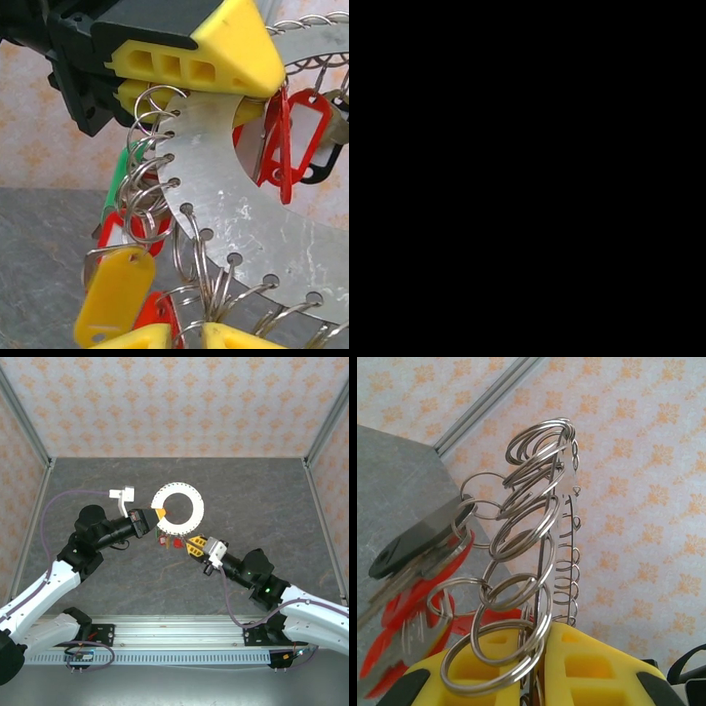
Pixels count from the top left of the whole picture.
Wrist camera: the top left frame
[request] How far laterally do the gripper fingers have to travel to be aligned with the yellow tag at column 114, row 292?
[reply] left: 2.8cm
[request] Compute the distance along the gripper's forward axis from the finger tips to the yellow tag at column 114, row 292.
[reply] roughly 5.1cm
